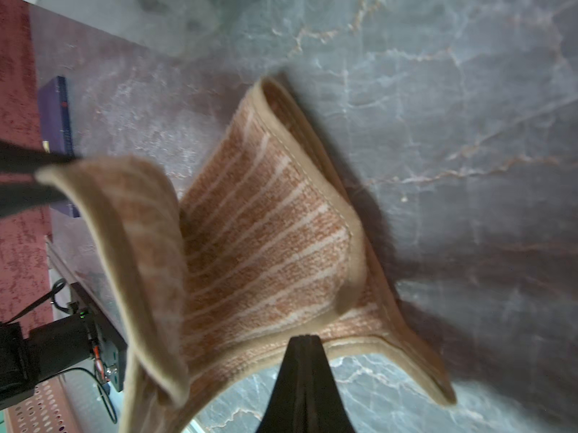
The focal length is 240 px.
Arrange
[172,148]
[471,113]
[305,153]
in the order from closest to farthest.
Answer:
[471,113], [305,153], [172,148]

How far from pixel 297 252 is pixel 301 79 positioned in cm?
8.3

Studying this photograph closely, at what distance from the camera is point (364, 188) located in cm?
10.9

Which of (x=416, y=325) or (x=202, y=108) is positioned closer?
(x=416, y=325)

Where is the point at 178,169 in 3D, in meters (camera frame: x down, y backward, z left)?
(-0.036, -0.205, 0.090)

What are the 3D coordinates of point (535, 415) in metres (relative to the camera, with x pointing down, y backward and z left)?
(0.065, -0.081, -0.086)

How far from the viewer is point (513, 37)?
7.3 cm

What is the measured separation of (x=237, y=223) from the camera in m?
0.150

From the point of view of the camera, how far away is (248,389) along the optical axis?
18.0cm

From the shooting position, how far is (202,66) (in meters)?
0.170

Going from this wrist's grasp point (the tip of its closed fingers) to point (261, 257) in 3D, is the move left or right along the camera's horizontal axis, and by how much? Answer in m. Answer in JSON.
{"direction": "left", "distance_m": 0.021}

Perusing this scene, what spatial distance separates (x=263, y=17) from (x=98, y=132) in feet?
0.896

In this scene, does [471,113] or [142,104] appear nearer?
[471,113]

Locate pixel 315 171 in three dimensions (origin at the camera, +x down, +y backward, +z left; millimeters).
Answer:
(-20, -115, -13)

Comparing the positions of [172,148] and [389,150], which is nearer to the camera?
[389,150]

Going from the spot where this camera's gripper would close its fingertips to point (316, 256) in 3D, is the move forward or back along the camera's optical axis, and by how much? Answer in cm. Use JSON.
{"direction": "forward", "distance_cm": 2.6}

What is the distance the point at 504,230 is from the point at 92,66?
407 mm

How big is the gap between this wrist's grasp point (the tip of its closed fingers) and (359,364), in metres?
0.044

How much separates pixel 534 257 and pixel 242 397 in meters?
0.196

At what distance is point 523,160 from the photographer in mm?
75

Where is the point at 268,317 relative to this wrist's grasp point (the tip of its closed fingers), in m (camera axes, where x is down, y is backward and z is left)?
(0.003, -0.042, 0.017)

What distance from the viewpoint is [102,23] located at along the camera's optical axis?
26.4 centimetres

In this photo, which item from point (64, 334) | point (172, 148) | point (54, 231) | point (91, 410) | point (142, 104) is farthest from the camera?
point (54, 231)

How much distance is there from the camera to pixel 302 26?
0.119m

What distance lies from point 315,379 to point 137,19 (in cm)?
28.9

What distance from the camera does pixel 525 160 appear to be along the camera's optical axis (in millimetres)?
75

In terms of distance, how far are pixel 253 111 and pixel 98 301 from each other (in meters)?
0.405
